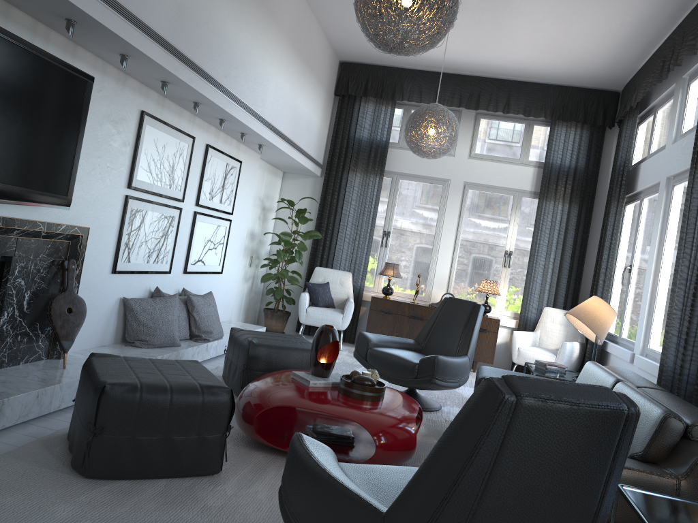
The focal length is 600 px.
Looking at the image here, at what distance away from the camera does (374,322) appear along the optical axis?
21.7 feet

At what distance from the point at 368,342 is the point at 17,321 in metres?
2.38

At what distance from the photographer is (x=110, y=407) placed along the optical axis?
2.31 meters

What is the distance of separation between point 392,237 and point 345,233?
0.56 meters

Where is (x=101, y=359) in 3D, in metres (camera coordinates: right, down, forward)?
(-1.11, 0.55, 2.71)

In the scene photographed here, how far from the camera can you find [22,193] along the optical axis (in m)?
2.87

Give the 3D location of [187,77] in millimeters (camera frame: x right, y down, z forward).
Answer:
(-992, -977, 3702)

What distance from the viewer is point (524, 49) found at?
5955 millimetres

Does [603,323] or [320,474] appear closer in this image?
[320,474]

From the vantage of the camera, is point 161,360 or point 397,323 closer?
point 161,360

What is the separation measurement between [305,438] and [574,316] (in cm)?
294

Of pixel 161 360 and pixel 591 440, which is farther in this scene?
pixel 161 360

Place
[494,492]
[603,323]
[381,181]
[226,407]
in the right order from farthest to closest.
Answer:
[381,181] → [603,323] → [226,407] → [494,492]

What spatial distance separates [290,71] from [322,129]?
150cm

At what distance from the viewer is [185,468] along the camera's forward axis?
8.06ft

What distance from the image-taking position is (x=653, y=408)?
2.45 meters

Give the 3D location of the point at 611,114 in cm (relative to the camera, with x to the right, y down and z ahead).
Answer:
(289, -135, 665)

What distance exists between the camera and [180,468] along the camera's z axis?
2.45 m

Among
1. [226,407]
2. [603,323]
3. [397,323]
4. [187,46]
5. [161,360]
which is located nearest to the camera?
[226,407]

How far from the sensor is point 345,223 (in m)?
7.15

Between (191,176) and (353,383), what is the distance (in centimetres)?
250

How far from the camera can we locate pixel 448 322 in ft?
15.7

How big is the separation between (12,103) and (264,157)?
149 inches
